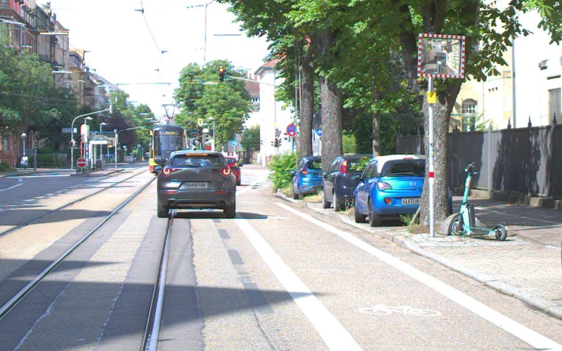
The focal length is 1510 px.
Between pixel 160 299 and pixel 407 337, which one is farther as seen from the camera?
pixel 160 299

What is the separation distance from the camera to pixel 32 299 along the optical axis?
1580cm

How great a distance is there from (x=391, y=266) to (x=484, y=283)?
2104 millimetres

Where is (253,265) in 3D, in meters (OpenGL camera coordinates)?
(-0.36, -1.20, -20.33)

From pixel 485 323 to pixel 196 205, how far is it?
2005 centimetres

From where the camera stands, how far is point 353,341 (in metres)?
12.3

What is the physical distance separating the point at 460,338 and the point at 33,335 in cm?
362

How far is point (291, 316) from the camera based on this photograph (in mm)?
14124

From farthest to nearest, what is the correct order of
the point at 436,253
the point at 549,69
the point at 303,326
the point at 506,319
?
the point at 549,69 > the point at 436,253 > the point at 506,319 > the point at 303,326

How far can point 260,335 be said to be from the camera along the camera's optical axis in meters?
12.7

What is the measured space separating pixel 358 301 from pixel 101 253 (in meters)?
7.18

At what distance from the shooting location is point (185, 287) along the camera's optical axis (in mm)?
16811

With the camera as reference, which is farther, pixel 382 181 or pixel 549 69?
pixel 549 69

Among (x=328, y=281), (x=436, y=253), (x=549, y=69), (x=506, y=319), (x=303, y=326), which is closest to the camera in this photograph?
(x=303, y=326)

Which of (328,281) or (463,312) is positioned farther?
(328,281)

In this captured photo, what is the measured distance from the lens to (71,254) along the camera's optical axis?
22153 mm

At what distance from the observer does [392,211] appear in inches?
1223

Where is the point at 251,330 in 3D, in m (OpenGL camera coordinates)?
(-0.26, -1.32, -13.01)

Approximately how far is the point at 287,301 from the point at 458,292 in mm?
2488

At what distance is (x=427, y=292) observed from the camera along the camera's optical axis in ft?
56.1

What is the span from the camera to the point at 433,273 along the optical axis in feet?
65.0

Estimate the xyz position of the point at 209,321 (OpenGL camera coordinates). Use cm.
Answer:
(-64, -130, -1351)

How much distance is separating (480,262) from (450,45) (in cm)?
544
